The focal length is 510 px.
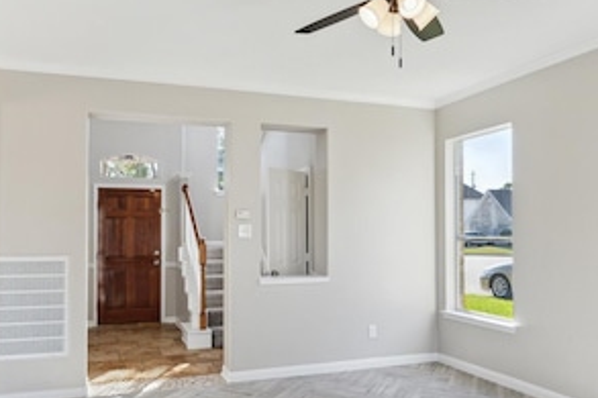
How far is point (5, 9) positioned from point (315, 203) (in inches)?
127

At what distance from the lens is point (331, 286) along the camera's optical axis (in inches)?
196

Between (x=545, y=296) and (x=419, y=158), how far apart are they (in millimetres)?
1909

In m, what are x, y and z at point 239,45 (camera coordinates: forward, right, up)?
(3.86, -0.46, 1.13)

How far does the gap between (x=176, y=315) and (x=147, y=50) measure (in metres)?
5.02

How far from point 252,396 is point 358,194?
2.21 metres

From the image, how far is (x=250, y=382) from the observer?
4487mm

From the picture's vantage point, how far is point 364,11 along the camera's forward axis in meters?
2.55

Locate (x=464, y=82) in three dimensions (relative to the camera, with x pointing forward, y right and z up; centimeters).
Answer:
(491, 153, 107)

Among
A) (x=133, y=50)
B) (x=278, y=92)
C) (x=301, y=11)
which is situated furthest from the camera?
(x=278, y=92)

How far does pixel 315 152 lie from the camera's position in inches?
215

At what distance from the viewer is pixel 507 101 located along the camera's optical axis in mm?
4668

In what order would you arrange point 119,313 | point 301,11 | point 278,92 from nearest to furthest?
point 301,11
point 278,92
point 119,313

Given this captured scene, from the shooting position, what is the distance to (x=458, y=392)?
4.29 meters

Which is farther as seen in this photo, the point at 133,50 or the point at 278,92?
the point at 278,92

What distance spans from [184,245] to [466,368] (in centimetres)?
413

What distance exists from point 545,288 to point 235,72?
3.14 m

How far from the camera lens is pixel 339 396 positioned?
13.6 ft

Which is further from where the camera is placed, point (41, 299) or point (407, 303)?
point (407, 303)

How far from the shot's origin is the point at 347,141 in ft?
16.9

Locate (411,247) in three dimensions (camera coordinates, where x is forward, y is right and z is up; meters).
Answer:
(5.34, 1.15, -0.53)

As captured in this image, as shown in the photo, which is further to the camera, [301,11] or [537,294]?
[537,294]

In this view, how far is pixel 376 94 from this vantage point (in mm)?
5184
